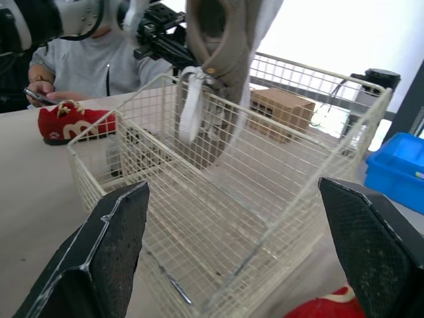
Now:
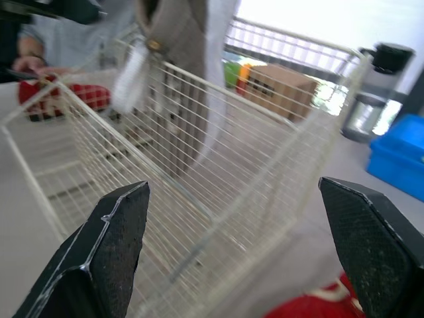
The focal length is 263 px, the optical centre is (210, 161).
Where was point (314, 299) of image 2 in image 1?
[325, 300]
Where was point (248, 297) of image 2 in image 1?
[264, 301]
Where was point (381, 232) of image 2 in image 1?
on the gripper
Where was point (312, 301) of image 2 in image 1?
[324, 303]
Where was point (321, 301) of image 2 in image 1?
[332, 302]
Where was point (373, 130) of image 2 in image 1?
[368, 147]
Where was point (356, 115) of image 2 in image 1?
[351, 134]
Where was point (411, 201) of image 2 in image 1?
[407, 211]
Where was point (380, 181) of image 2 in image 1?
hidden
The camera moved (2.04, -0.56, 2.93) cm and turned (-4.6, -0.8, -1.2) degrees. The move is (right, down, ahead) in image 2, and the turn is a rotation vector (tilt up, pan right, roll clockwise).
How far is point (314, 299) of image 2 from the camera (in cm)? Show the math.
In image 1: (325, 300)
Lens distortion: small
With the camera's turn undone = (325, 300) rotated by (4.6, 0.8, 1.2) degrees = (322, 277)
Disparity in y = 277 − 299 = -22 px
Pixels from centre = 277 − 161 = 116 px
Depth = (focal length × move down − pixels from centre × move ahead) ÷ disparity = (263 × (-0.56) − 116 × 2.93) ÷ (-22) = (-147.28 − 339.88) ÷ (-22) = -487.16 ÷ (-22) = 22.1 cm
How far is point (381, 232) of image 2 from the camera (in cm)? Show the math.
In image 1: it moves with the camera, so can't triangulate
Depth by eye ≈ 6.5 cm
